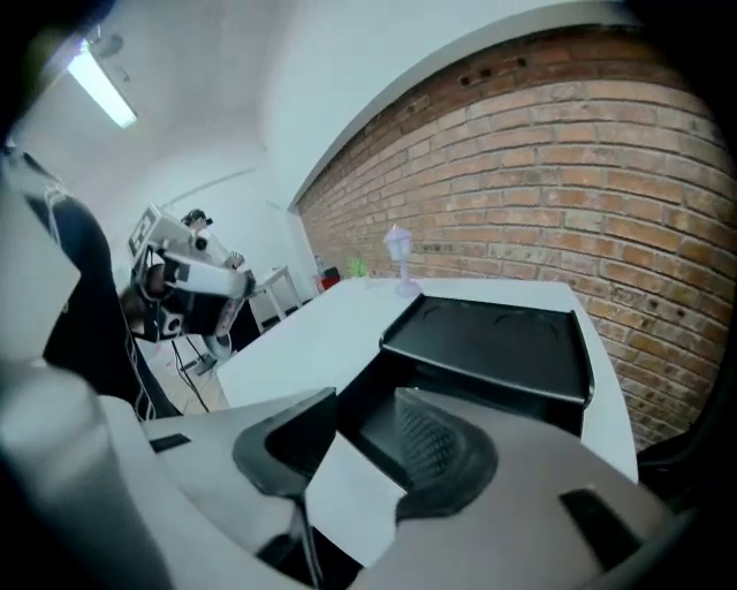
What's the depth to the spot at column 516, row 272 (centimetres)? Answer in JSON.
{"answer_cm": 47.4}

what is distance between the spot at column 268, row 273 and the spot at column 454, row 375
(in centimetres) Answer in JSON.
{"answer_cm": 167.9}

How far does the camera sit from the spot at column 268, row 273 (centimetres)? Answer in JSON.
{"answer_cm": 145.8}

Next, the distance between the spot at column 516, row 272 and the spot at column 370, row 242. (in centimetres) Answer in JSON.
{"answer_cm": 83.4}

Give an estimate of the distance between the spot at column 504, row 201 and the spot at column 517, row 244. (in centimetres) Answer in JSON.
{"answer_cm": 14.2}

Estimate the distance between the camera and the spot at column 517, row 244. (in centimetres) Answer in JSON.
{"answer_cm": 43.8}

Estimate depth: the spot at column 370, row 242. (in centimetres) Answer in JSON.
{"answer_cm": 109.4}

